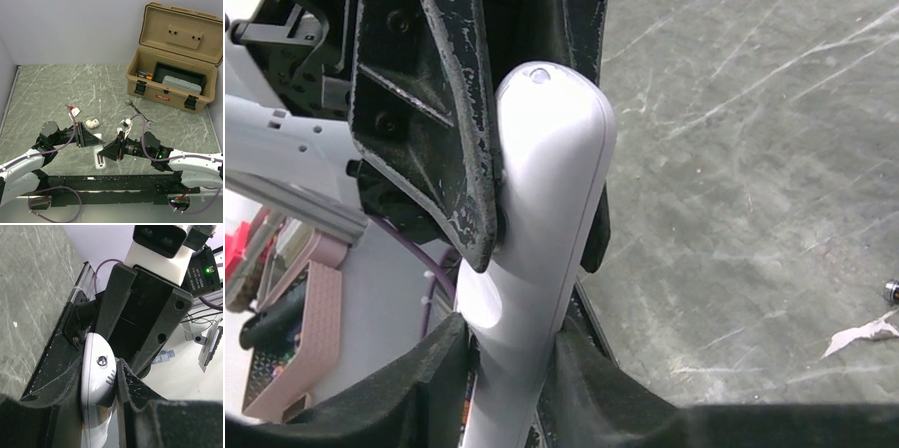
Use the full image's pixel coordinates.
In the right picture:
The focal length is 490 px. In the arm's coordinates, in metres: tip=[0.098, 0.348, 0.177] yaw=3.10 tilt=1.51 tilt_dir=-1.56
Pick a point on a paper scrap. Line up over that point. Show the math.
Paper scrap: pixel (859, 332)
Where the gripper would land: (509, 323)
Error right in the picture ~ 0.066 m
Error up in the picture ~ 0.035 m
Picture right, in the arm's axes = (cos(yaw), sin(yaw)) = (cos(3.10), sin(3.10)) = (-0.999, 0.042)
Picture up, in the arm's axes = (-sin(yaw), cos(yaw)) = (-0.042, -0.999)
Move = error right * picture right + error up * picture up = 0.066 * (-0.999, 0.042) + 0.035 * (-0.042, -0.999) = (-0.067, -0.032) m
Target = tip + move = (0.098, 0.348) + (-0.067, -0.032) = (0.031, 0.316) m
Distance to move = sqrt((-0.067)**2 + (-0.032)**2) = 0.074 m
Lined up before the move (within 0.02 m)? 0.074 >= 0.02, so no
